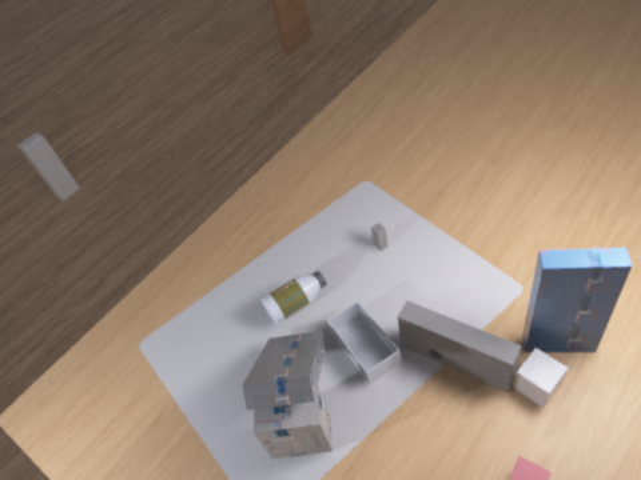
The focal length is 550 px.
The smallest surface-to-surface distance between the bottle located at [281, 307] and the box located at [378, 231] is 12cm.
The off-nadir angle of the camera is 41 deg.
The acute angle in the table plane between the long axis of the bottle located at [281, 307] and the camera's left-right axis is 33 deg.
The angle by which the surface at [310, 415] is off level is 0 deg.
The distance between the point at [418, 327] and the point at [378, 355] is 11cm.
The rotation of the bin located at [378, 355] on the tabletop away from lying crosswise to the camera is 59 deg.
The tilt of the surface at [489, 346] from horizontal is 1 deg.
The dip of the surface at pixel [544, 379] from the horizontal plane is 1 deg.
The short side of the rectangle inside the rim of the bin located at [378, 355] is 6cm.
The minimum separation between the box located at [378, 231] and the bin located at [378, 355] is 14cm.
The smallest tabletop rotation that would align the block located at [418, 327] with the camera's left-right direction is 32 deg.
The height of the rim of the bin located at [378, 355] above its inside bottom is 4cm.
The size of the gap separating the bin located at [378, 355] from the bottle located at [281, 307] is 6cm.
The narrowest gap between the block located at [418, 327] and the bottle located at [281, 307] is 16cm.
